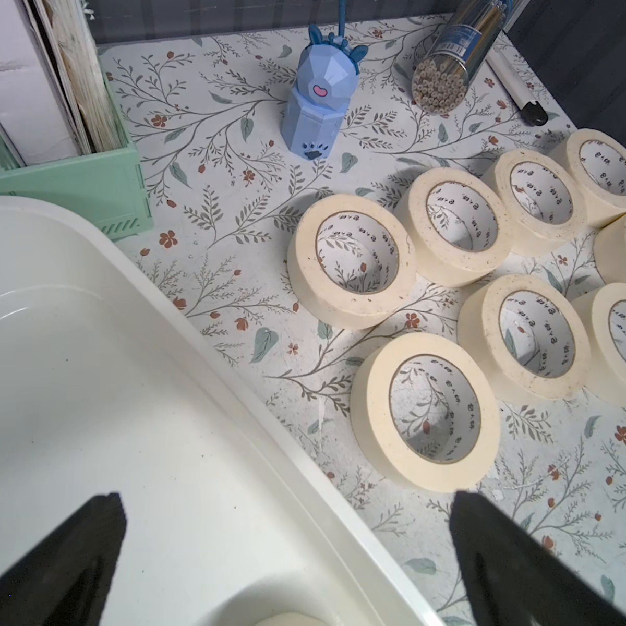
Check whether the cream art tape roll at pixel (424,409) sits less than 0.6 metres away from the jaw tips. -> Yes
I need the distance between the fingertips and the blue toy at pixel (326,81). Roughly is fine. -> 0.33 metres
